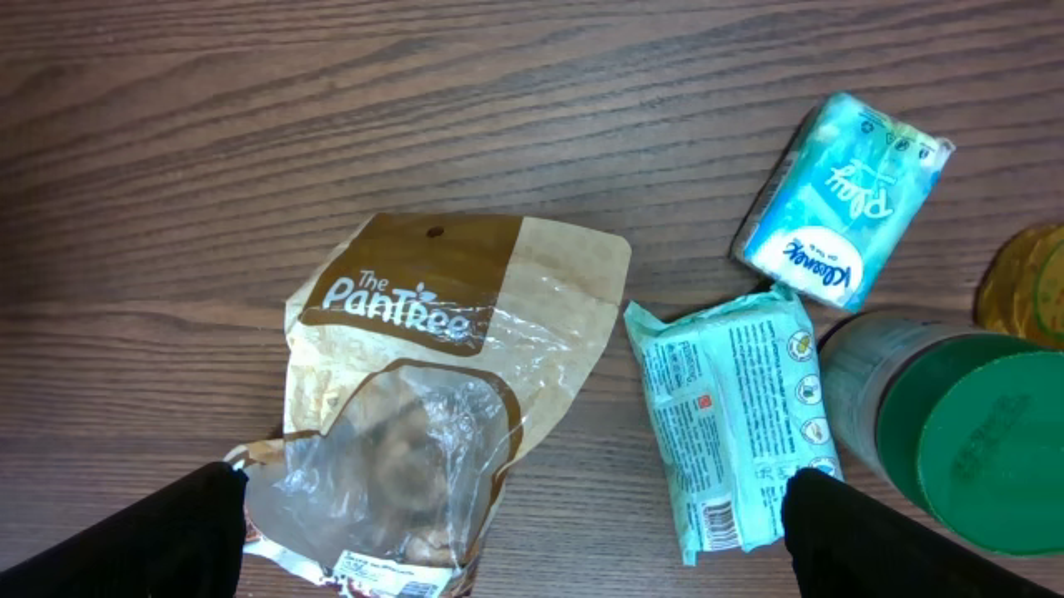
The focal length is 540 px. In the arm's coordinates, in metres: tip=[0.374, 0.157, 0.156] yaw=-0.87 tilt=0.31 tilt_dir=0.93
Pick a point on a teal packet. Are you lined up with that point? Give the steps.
Teal packet: at (725, 359)
Where the gripper would land: (549, 351)
Error right in the picture: about 0.071 m
Error up in the picture: about -0.006 m
Picture right, in the arm's axes = (cos(yaw), sin(yaw)) = (cos(-0.87), sin(-0.87)) = (0.645, -0.764)
Picture up, in the arm's axes = (-sin(yaw), cos(yaw)) = (0.764, 0.645)
Move = error right * picture right + error up * picture up = 0.071 * (0.645, -0.764) + (-0.006) * (0.764, 0.645) = (0.041, -0.058) m
New position = tip + move = (0.374, 0.157) + (0.041, -0.058) = (0.415, 0.099) m
Distance to move = sqrt(0.041^2 + (-0.058)^2) = 0.071 m
Lined up (within 0.02 m)? 0.071 >= 0.02, so no
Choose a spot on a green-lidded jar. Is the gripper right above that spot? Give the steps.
Green-lidded jar: at (943, 392)
Where the gripper would land: (549, 351)
Error right in the picture: about 0.121 m
Error up in the picture: about -0.002 m
Picture right, in the arm's axes = (cos(yaw), sin(yaw)) = (cos(-0.87), sin(-0.87)) = (0.645, -0.764)
Picture up, in the arm's axes = (-sin(yaw), cos(yaw)) = (0.764, 0.645)
Move = error right * picture right + error up * picture up = 0.121 * (0.645, -0.764) + (-0.002) * (0.764, 0.645) = (0.077, -0.094) m
New position = tip + move = (0.374, 0.157) + (0.077, -0.094) = (0.451, 0.063) m
Distance to move = sqrt(0.077^2 + (-0.094)^2) = 0.122 m
Lined up (within 0.02 m)? 0.122 >= 0.02, so no
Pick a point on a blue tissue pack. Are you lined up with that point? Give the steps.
Blue tissue pack: at (855, 176)
Where the gripper would land: (549, 351)
Error right in the picture: about 0.117 m
Error up in the picture: about 0.067 m
Picture right, in the arm's axes = (cos(yaw), sin(yaw)) = (cos(-0.87), sin(-0.87)) = (0.645, -0.764)
Picture up, in the arm's axes = (-sin(yaw), cos(yaw)) = (0.764, 0.645)
Move = error right * picture right + error up * picture up = 0.117 * (0.645, -0.764) + 0.067 * (0.764, 0.645) = (0.127, -0.046) m
New position = tip + move = (0.374, 0.157) + (0.127, -0.046) = (0.501, 0.111) m
Distance to move = sqrt(0.127^2 + (-0.046)^2) = 0.135 m
Lined up (within 0.02 m)? 0.135 >= 0.02, so no
